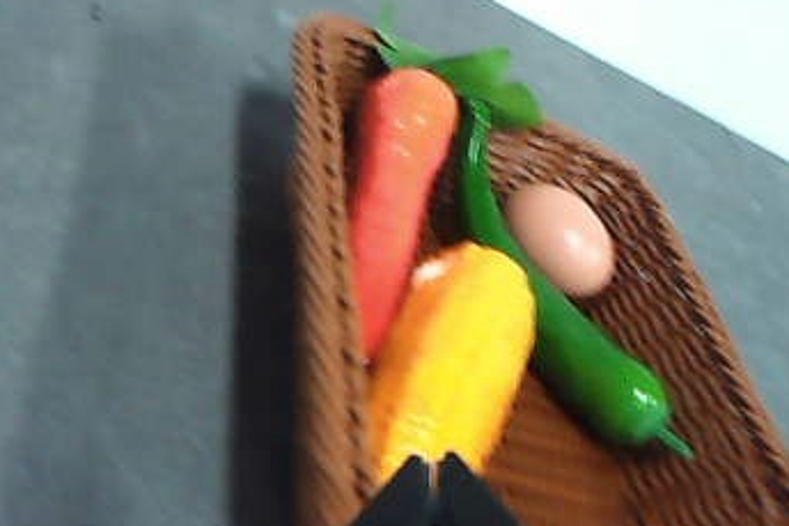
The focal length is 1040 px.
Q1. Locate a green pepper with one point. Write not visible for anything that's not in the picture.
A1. (x=569, y=343)

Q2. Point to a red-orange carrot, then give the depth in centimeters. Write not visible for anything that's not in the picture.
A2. (x=395, y=198), 38.6 cm

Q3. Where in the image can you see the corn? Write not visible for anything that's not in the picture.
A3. (x=452, y=357)

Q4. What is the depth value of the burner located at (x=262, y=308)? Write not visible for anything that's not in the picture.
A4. not visible

